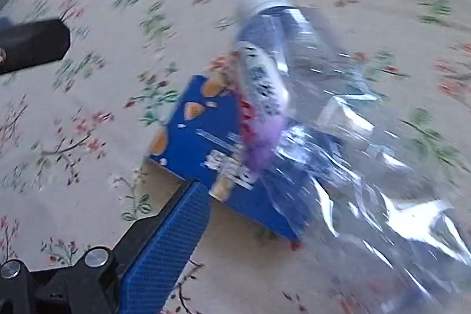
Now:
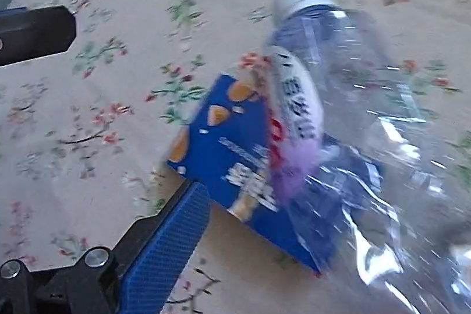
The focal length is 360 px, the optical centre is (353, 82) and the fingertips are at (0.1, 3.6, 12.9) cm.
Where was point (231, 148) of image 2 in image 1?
[207, 137]
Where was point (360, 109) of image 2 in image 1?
[316, 90]
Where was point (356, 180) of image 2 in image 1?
[320, 152]
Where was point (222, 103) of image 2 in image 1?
[197, 100]
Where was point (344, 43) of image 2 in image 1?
[301, 35]
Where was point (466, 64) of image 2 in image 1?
[412, 53]
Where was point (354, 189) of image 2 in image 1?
[319, 159]
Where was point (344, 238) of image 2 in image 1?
[313, 203]
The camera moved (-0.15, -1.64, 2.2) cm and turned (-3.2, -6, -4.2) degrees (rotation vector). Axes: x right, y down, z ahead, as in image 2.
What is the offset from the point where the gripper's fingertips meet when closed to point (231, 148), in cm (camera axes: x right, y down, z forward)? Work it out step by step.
In image 1: (207, 137)
Lens distortion: large, but it has little effect on this depth
Corrected for the turn = (207, 137) rotated by (3.2, 6, 4.2) degrees = (247, 106)
Disparity in y = 106 − 148 = -42 px
Pixels from centre = 106 − 82 = 24 px
Depth = (focal length × move down − pixels from centre × move ahead) ÷ disparity = (360 × (-1.64) − 24 × 2.2) ÷ (-42) = (-590.4 − 52.8) ÷ (-42) = -643.2 ÷ (-42) = 15.3 cm
Right of the camera ≈ -5.5 cm
Down from the camera ≈ 2.9 cm
Offset = (right, down, depth) − fingertips = (-5.5, 2.9, 15.3) − (0.1, 3.6, 12.9) = (-5.6, -0.7, 2.4) cm
If I closed now, would that point be between the fingertips? no
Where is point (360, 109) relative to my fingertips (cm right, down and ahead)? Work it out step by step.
In image 1: (316, 90)
Lens distortion: small
Corrected for the turn = (316, 90) rotated by (3.2, 6, 4.2) degrees = (354, 69)
Disparity in y = 69 − 109 = -40 px
Pixels from centre = 69 − 82 = -13 px
Depth = (focal length × move down − pixels from centre × move ahead) ÷ disparity = (360 × (-1.64) − (-13) × 2.2) ÷ (-40) = (-590.4 − (-28.6)) ÷ (-40) = -561.8 ÷ (-40) = 14.0 cm
Right of the camera = (x − centre x) × depth ÷ focal length = (360 − 353) × 14.0 ÷ 360 = 0.3 cm
Down from the camera = (y − centre y) × depth ÷ focal length = (109 − 82) × 14.0 ÷ 360 = 1.1 cm
Offset = (right, down, depth) − fingertips = (0.3, 1.1, 14.0) − (0.1, 3.6, 12.9) = (0.2, -2.5, 1.1) cm
If I closed now, would that point be between the fingertips? no
